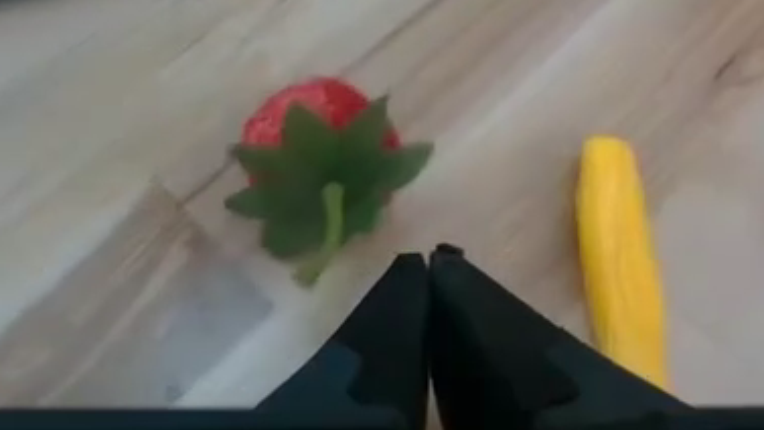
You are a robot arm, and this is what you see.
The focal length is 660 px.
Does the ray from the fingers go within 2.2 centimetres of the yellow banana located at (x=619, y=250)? No
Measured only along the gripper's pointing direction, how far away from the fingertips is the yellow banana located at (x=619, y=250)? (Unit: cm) About 2.2 centimetres along the axis.
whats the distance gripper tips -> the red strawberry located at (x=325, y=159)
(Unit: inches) Around 1.1 inches, I'd say.
